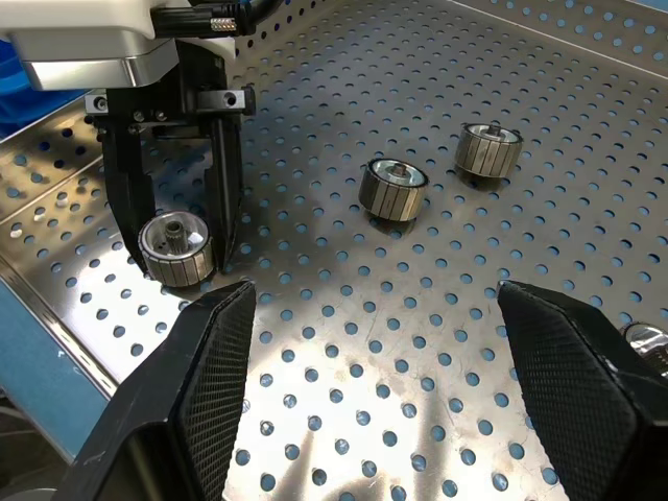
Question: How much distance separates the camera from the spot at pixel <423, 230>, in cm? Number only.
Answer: 23.8

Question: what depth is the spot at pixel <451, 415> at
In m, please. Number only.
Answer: 0.179

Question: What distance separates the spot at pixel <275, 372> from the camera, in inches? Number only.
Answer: 7.5

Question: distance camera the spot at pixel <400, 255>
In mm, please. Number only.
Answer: 227

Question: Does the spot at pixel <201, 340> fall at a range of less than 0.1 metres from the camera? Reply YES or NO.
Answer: YES

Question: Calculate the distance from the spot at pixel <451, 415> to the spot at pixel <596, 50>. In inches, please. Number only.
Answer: 13.2

